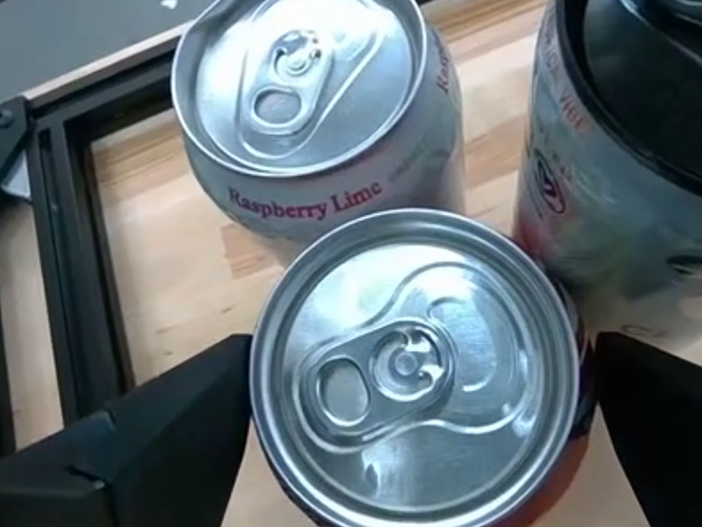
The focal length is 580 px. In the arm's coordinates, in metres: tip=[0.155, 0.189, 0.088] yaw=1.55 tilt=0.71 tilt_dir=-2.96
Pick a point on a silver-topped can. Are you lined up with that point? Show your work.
Silver-topped can: at (412, 373)
Going straight down, the gripper lands at: (431, 362)
Offset right in the image ≈ -0.002 m
Offset up in the image ≈ -0.004 m
Image right, in the arm's axes = (cos(yaw), sin(yaw)) = (cos(1.55), sin(1.55)) = (0.021, 1.000)
Image up, in the arm's axes = (-sin(yaw), cos(yaw)) = (-1.000, 0.021)
Move = offset right × image right + offset up × image up = -0.002 × (0.021, 1.000) + (-0.004) × (-1.000, 0.021) = (0.004, -0.002) m
New position = tip + move = (0.155, 0.189) + (0.004, -0.002) = (0.159, 0.187) m
Distance to move = √(0.004² + (-0.002)²) = 0.004 m
Lined up (within 0.02 m)? 0.004 < 0.02, so yes
